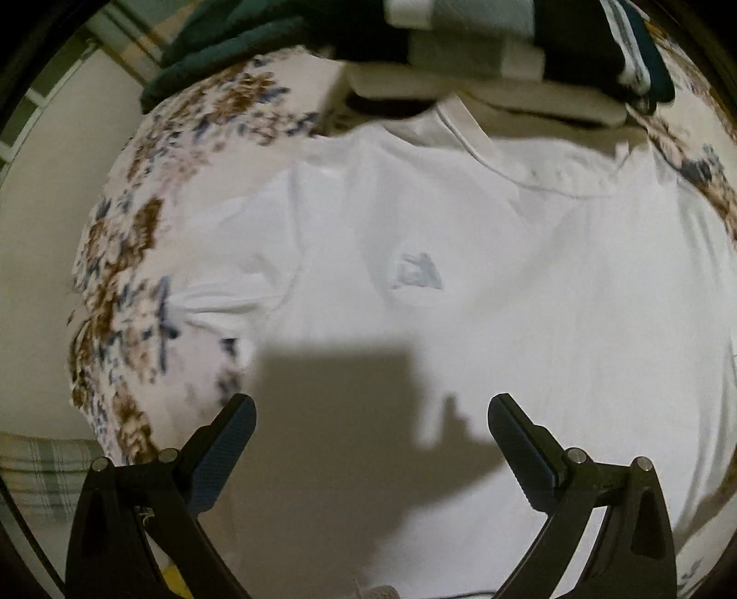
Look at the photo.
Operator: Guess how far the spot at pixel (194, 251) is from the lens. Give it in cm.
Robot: 25.9
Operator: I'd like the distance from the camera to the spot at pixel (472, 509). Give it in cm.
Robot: 13.7
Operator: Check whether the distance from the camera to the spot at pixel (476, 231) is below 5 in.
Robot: No
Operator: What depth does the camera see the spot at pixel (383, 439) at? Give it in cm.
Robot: 16.4
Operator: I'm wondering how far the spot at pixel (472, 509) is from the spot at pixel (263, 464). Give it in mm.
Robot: 153
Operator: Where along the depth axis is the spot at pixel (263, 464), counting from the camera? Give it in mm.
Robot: 183
